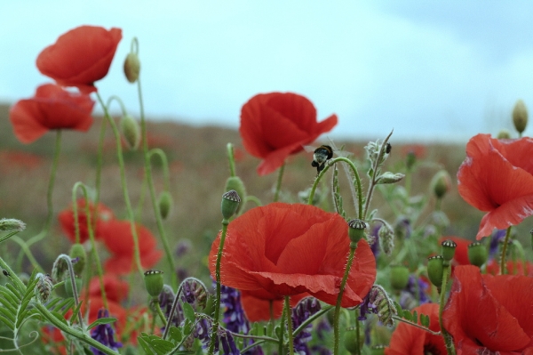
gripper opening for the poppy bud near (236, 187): 0.4 inches.
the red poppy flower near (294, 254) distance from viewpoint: 16.3 inches.
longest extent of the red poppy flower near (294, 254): 2.7 inches.
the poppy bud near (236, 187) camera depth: 21.1 inches.
